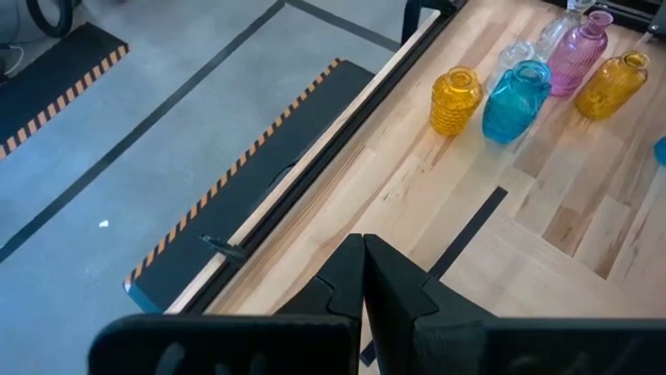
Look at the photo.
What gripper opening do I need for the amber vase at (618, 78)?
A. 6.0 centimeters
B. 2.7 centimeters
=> A
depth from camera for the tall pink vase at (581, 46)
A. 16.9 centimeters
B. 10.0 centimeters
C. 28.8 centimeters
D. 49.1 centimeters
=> D
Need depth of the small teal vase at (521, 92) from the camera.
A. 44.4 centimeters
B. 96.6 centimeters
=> A
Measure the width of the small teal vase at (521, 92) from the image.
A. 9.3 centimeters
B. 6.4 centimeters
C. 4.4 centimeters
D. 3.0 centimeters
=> B
